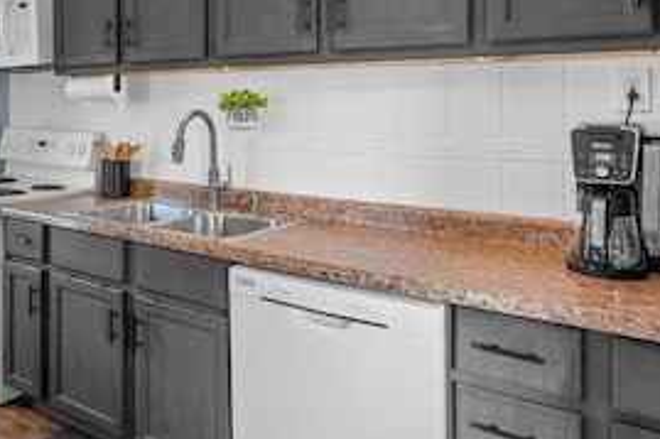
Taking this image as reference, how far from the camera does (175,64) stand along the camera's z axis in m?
2.49

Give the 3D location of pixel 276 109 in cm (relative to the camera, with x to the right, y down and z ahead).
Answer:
(-23, -45, 272)

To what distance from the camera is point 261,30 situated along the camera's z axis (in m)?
2.28

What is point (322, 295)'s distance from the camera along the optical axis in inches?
77.0

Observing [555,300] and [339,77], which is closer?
[555,300]

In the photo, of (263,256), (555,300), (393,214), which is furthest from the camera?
(393,214)

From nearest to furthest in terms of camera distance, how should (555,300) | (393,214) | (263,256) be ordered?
(555,300)
(263,256)
(393,214)

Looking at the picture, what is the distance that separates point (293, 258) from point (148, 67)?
43.2 inches

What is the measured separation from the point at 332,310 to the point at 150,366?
80 centimetres

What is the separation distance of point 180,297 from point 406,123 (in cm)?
100

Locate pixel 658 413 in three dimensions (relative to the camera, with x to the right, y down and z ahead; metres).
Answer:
(0.64, 0.38, 1.66)

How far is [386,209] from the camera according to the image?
253 cm

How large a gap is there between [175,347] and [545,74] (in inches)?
58.4

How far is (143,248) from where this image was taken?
7.57ft

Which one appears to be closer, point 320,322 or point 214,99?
point 320,322

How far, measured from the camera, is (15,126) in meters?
3.47

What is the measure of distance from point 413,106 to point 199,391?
47.9 inches

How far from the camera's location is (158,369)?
2351 mm

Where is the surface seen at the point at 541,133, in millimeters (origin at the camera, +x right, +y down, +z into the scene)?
(627, -285, 2273)

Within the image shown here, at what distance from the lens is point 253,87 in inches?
108

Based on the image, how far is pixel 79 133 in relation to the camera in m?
3.22

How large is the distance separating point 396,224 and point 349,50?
2.24 ft
